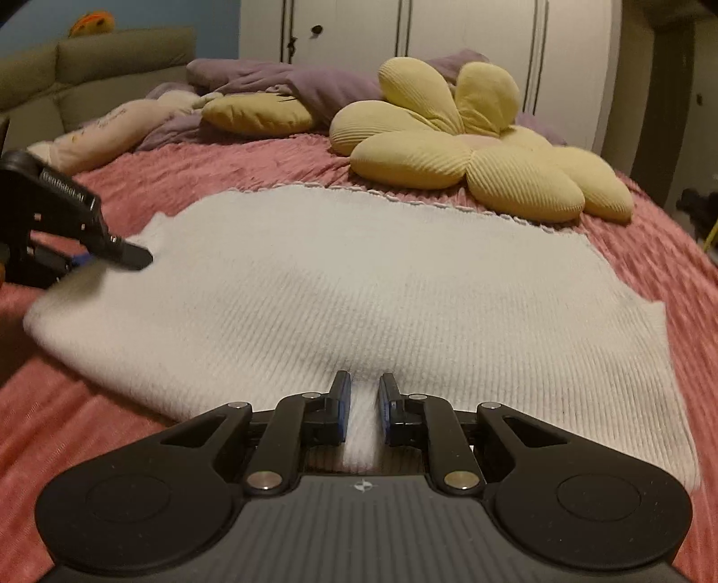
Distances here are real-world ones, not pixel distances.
### What is the distance between the point at (575, 70) and the point at (509, 201), measured point to point? Use a full sentence.
A straight line from the point at (575, 70) to the point at (509, 201) would be 185.2 centimetres long.

### Give me the direct distance from the point at (576, 237) to the point at (637, 204). Use a full sentence.
distance from the point at (576, 237) to the point at (637, 204) is roughly 41.9 centimetres

### Checking: how far is the point at (637, 204) from my camera right now? Use a full sentence.
The point at (637, 204) lies at roughly 48.4 centimetres from the camera.

### Nearer to camera: the point at (398, 47), or the point at (575, 70)? Use a full sentence.
When the point at (398, 47) and the point at (575, 70) are compared by distance to the camera, the closer is the point at (575, 70).

### Depth to the point at (509, 201), please. Use a full sentence.
From the lens, the point at (509, 201) is about 33.4 centimetres away.

